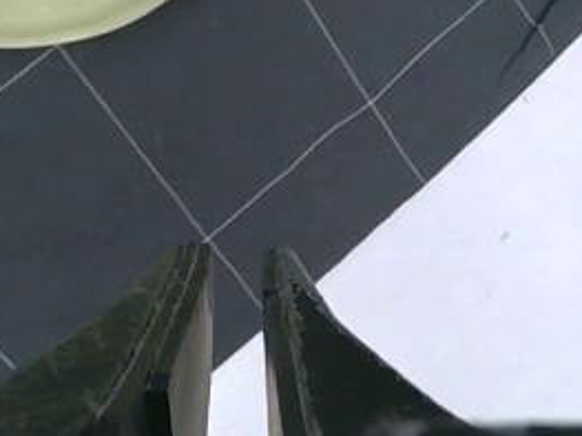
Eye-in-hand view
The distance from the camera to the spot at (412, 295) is 0.386 m.
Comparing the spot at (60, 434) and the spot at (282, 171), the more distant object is the spot at (282, 171).
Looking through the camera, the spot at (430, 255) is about 0.386 m away.
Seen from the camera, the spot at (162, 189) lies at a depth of 0.333 m.
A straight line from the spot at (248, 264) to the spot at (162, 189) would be 0.048 m long.
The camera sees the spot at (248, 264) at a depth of 0.353 m.
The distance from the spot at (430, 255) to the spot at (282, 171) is 0.082 m.
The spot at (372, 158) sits 0.366 m from the camera.
